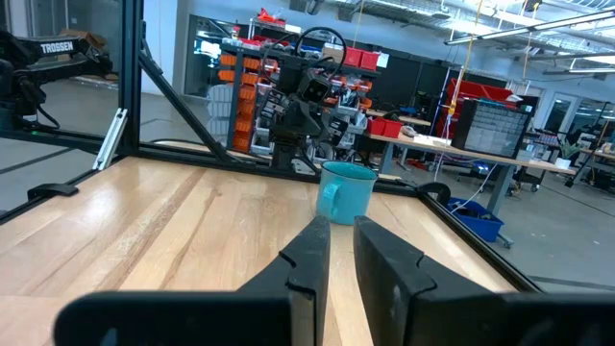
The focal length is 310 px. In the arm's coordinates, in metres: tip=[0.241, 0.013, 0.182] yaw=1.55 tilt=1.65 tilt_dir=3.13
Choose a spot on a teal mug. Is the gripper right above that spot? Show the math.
Teal mug: at (347, 179)
Going straight down, the gripper lands: below the picture
Offset right in the picture ≈ 0.073 m
Offset up in the picture ≈ 0.417 m
Picture right, in the arm's axes = (cos(yaw), sin(yaw)) = (cos(1.55), sin(1.55)) = (0.021, 1.000)
Picture up, in the arm's axes = (-sin(yaw), cos(yaw)) = (-1.000, 0.021)
Move = offset right × picture right + offset up × picture up = 0.073 × (0.021, 1.000) + 0.417 × (-1.000, 0.021) = (-0.415, 0.082) m
New position = tip + move = (0.241, 0.013) + (-0.415, 0.082) = (-0.174, 0.095) m
Distance to move = √((-0.415)² + 0.082²) = 0.423 m
Lined up (within 0.02 m)? 0.423 ≥ 0.02, so no
